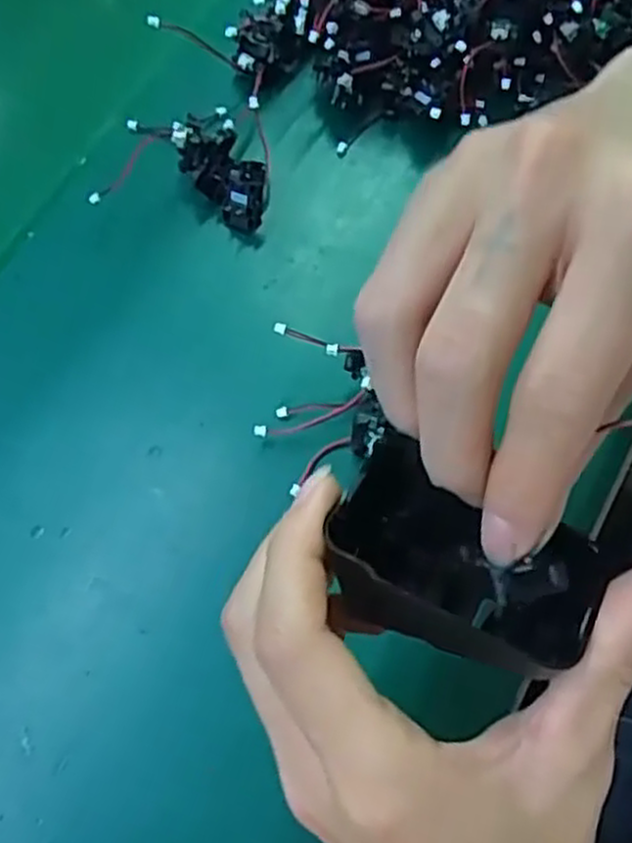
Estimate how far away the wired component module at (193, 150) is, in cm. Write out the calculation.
Opposite edges: (88, 198), (269, 198)
True size: about 8.9 cm
Size in the image = 269 - 88 = 181 px
Focal length: about 780 px
Depth = focal length * true size / size in the image = 780 * 8.9 / 181 = 38.4 cm
